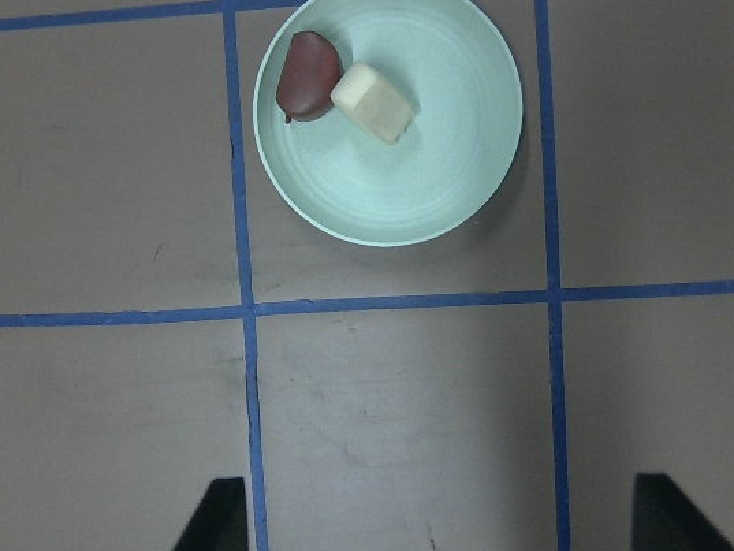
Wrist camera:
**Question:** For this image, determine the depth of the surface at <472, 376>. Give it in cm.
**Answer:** around 49.6 centimetres

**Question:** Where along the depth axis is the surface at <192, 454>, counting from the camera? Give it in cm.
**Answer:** around 52.3 centimetres

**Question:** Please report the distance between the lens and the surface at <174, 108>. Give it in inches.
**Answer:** around 19.9 inches

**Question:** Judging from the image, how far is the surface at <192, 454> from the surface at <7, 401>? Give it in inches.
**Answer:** around 6.4 inches

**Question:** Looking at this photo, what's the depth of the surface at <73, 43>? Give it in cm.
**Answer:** around 51.0 centimetres

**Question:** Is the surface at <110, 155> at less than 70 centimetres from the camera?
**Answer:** yes

